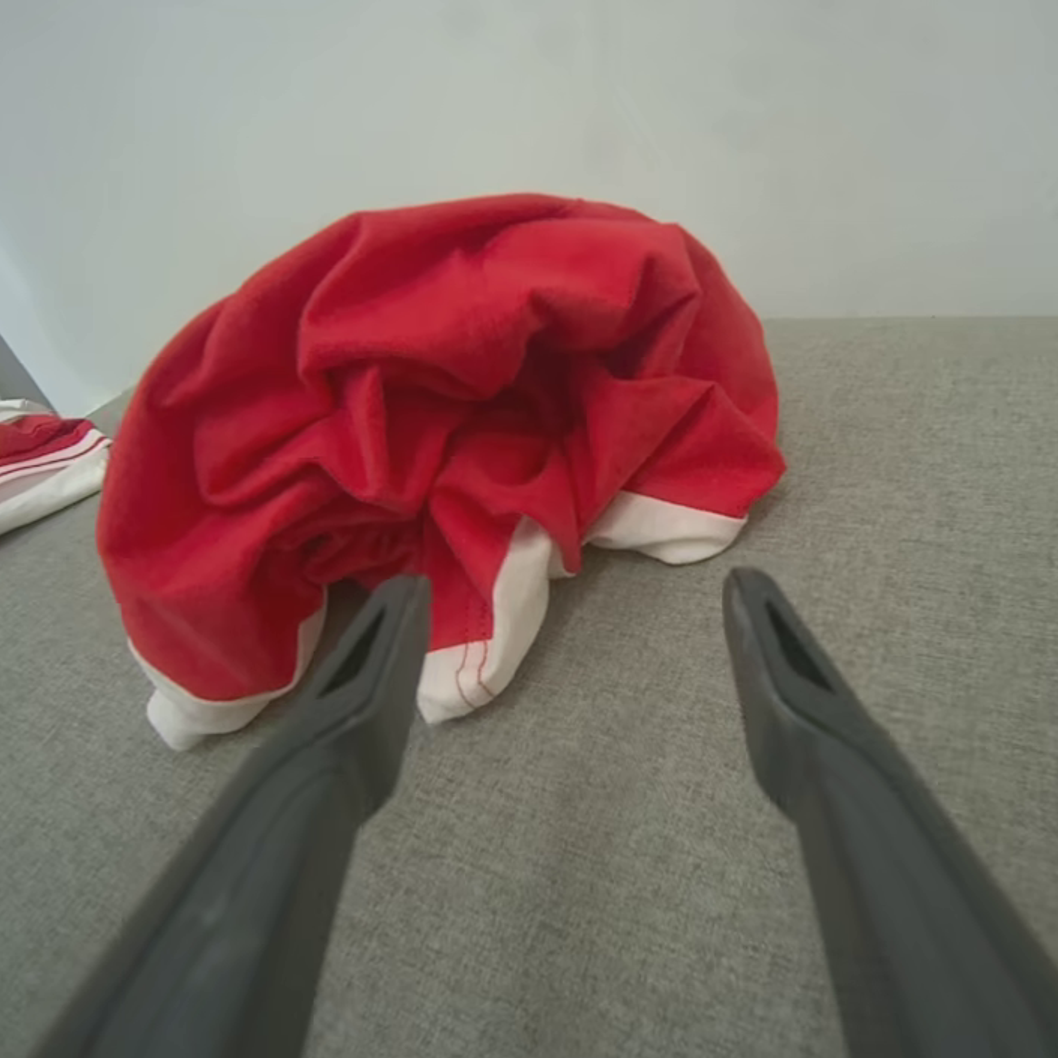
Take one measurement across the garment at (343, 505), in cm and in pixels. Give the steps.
True span: about 17.6 cm
Opposite edges: (131, 644), (716, 263)
Span in the image = sqrt((716 - 131)^2 + (644 - 263)^2) = 698 px
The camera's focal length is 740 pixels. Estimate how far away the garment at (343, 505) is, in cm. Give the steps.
Distance from the camera = focal length * true span / span in the image = 740 * 17.6 / 698 = 18.7 cm
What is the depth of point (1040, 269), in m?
0.428
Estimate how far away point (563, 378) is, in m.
0.192
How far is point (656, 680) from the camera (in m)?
0.179
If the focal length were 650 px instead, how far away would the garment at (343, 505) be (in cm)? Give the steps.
Distance from the camera = focal length * true span / span in the image = 650 * 17.6 / 698 = 16.4 cm
